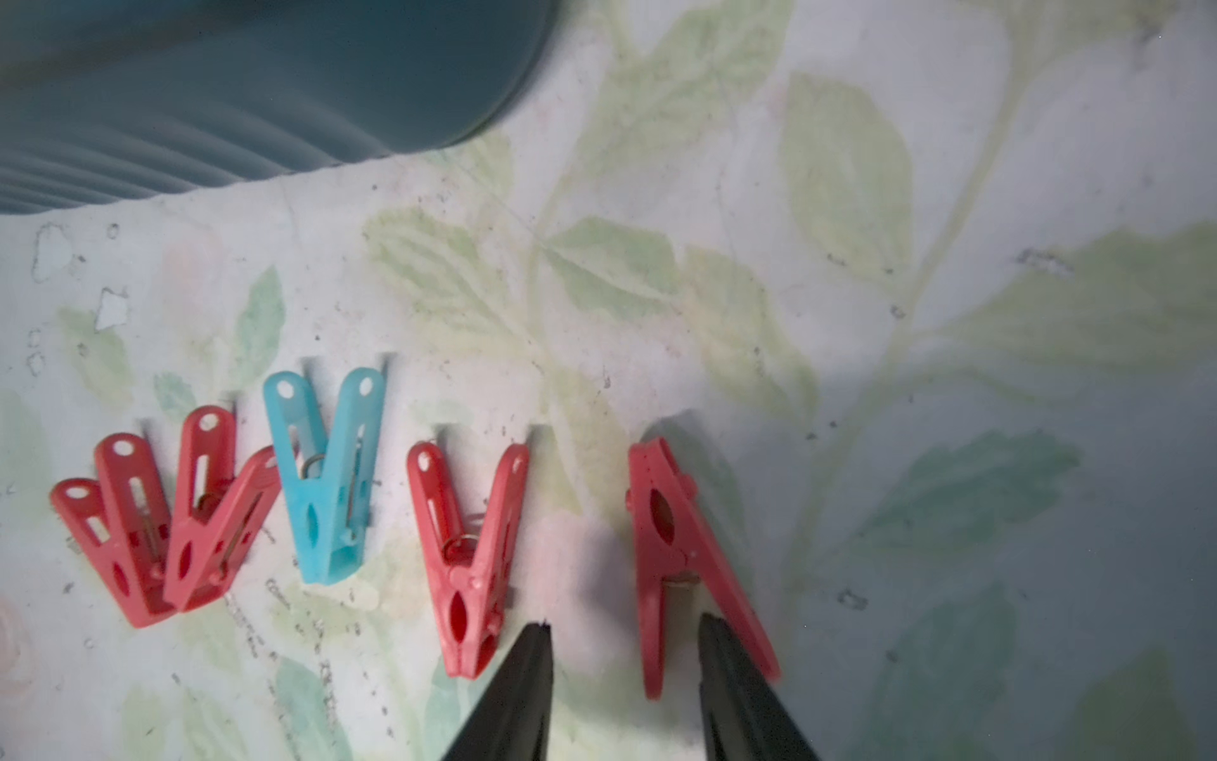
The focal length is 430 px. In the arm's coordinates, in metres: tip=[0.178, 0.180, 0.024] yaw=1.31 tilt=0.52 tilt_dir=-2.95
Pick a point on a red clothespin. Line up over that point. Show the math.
Red clothespin: pixel (678, 550)
Where the gripper would land: (629, 608)
Gap right in the picture ≈ 0.014 m
Gap up in the picture ≈ 0.019 m
Picture right, in the arm's axes = (cos(yaw), sin(yaw)) = (cos(1.31), sin(1.31)) = (0.258, 0.966)
Picture up, in the arm's axes = (-sin(yaw), cos(yaw)) = (-0.966, 0.258)
Move = gap right · picture right + gap up · picture up = 0.014 · (0.258, 0.966) + 0.019 · (-0.966, 0.258) = (-0.015, 0.018) m
Target = tip + move = (0.178, 0.180) + (-0.015, 0.018) = (0.163, 0.198) m
Distance to move = √((-0.015)² + 0.018²) = 0.023 m
Lined up before the move (within 0.02 m)? 0.023 ≥ 0.02, so no
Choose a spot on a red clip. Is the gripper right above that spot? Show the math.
Red clip: pixel (217, 521)
Where the gripper would land: (629, 608)
Gap right in the picture ≈ -0.117 m
Gap up in the picture ≈ 0.016 m
Picture right, in the arm's axes = (cos(yaw), sin(yaw)) = (cos(1.31), sin(1.31)) = (0.258, 0.966)
Picture up, in the arm's axes = (-sin(yaw), cos(yaw)) = (-0.966, 0.258)
Move = gap right · picture right + gap up · picture up = -0.117 · (0.258, 0.966) + 0.016 · (-0.966, 0.258) = (-0.046, -0.109) m
Target = tip + move = (0.178, 0.180) + (-0.046, -0.109) = (0.132, 0.071) m
Distance to move = √((-0.046)² + (-0.109)²) = 0.118 m
Lined up (within 0.02 m)? 0.118 ≥ 0.02, so no
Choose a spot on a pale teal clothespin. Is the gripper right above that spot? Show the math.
Pale teal clothespin: pixel (327, 489)
Where the gripper would land: (629, 608)
Gap right in the picture ≈ -0.079 m
Gap up in the picture ≈ 0.026 m
Picture right, in the arm's axes = (cos(yaw), sin(yaw)) = (cos(1.31), sin(1.31)) = (0.258, 0.966)
Picture up, in the arm's axes = (-sin(yaw), cos(yaw)) = (-0.966, 0.258)
Move = gap right · picture right + gap up · picture up = -0.079 · (0.258, 0.966) + 0.026 · (-0.966, 0.258) = (-0.045, -0.070) m
Target = tip + move = (0.178, 0.180) + (-0.045, -0.070) = (0.133, 0.110) m
Distance to move = √((-0.045)² + (-0.070)²) = 0.083 m
Lined up (within 0.02 m)? 0.083 ≥ 0.02, so no
